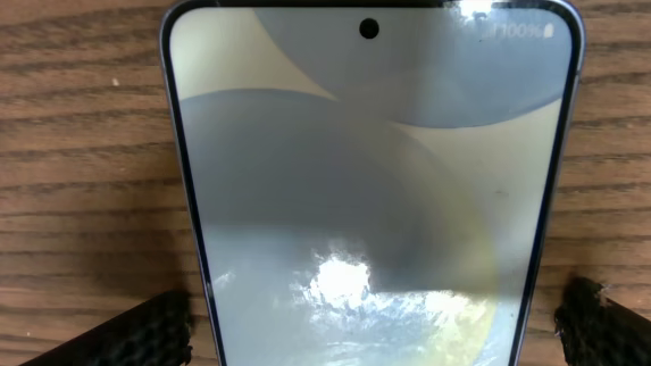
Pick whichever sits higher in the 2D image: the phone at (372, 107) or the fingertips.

In the 2D image, the phone at (372, 107) appears higher than the fingertips.

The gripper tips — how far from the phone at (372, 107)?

The gap is 0.054 meters.

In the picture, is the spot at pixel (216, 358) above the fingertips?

No.

